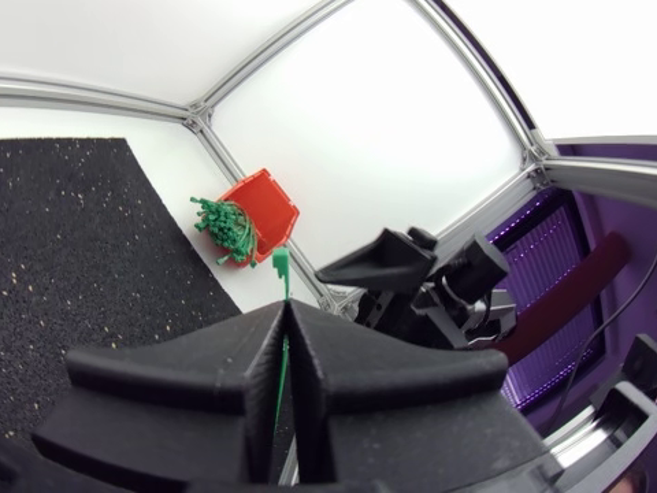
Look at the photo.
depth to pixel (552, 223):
94.9 in
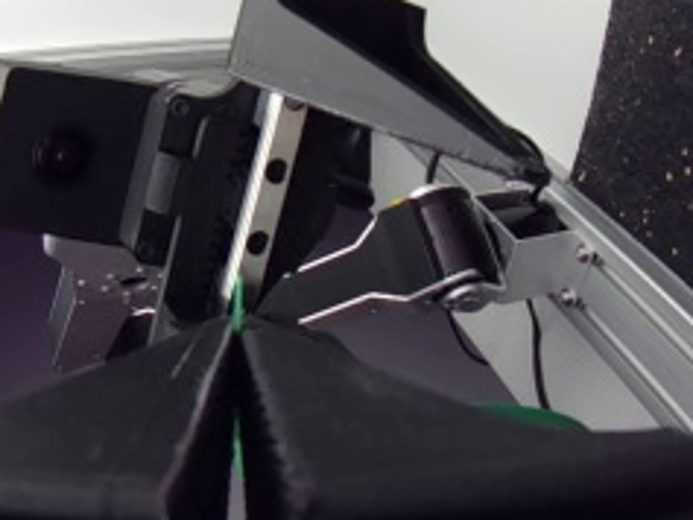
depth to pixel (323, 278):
17.7 in
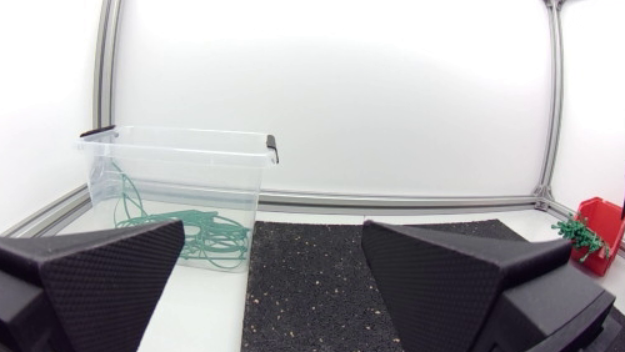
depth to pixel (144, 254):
2.4 in
